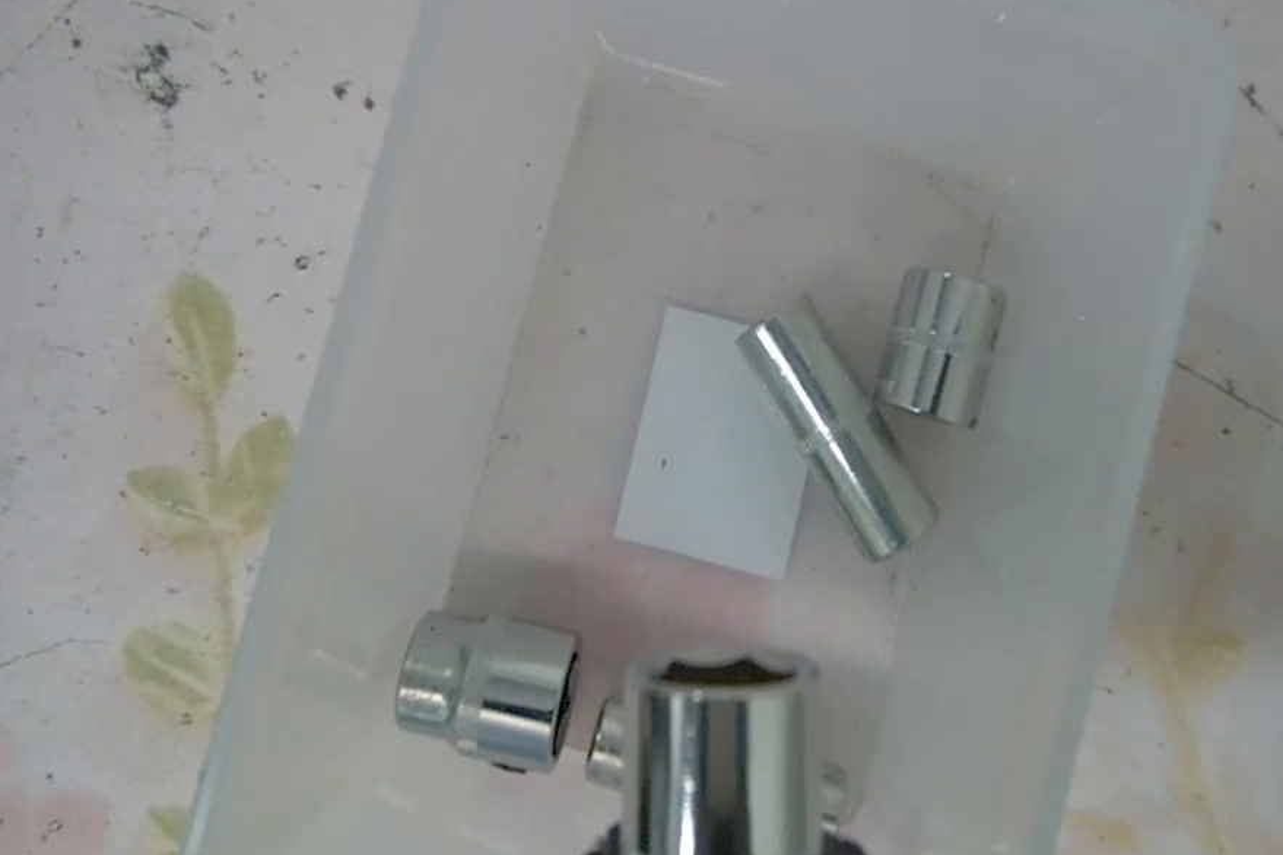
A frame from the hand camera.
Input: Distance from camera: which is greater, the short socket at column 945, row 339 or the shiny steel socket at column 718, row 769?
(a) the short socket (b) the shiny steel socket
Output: (a) the short socket
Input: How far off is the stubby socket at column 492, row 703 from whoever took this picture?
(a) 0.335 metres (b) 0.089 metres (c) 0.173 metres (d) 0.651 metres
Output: (c) 0.173 metres
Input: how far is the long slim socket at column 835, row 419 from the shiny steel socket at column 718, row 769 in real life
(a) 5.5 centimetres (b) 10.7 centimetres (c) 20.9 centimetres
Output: (b) 10.7 centimetres
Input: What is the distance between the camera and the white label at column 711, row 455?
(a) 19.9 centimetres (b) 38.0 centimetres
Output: (a) 19.9 centimetres
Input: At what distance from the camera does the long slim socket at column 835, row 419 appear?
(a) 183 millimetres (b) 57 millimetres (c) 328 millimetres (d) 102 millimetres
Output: (a) 183 millimetres
